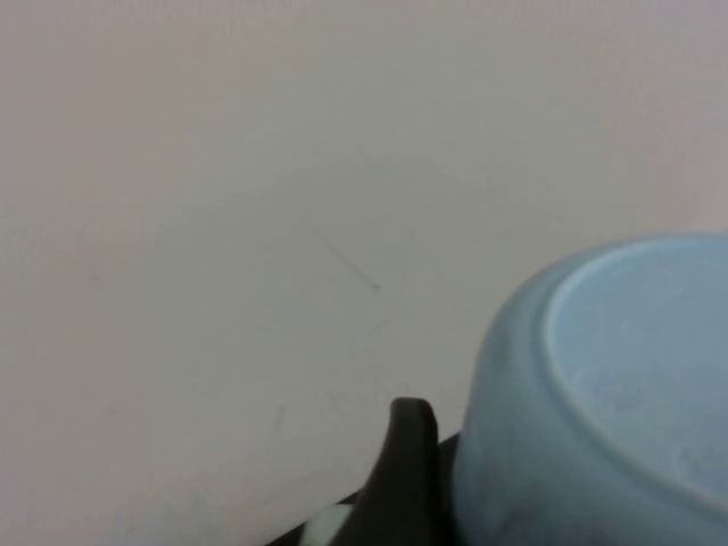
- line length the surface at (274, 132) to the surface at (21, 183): 18 cm
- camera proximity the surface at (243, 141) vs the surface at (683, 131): the surface at (243, 141)
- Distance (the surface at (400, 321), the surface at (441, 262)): 7 cm
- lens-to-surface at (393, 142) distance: 58 cm
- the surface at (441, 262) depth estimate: 67 cm
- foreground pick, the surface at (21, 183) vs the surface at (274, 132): the surface at (21, 183)
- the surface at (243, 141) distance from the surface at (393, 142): 13 cm
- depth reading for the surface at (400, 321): 67 cm
